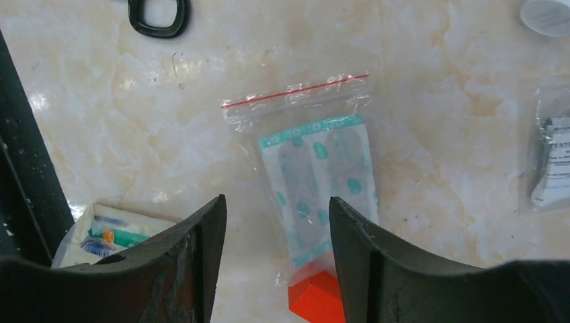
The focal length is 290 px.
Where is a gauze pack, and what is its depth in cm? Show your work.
Location: (300, 127)
Edge pixels: (294, 89), (334, 264)
Size in the image = √((334 − 294)² + (264 − 89)²) = 180 px
Physical size ≈ 12.1 cm
Distance from the camera = focal length × physical size ÷ size in the image = 290 × 12.1 ÷ 180 = 19.5 cm
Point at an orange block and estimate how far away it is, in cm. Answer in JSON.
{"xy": [315, 303], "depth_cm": 18.4}
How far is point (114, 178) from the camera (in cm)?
18.7
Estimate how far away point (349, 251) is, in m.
0.105
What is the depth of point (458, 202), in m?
0.198
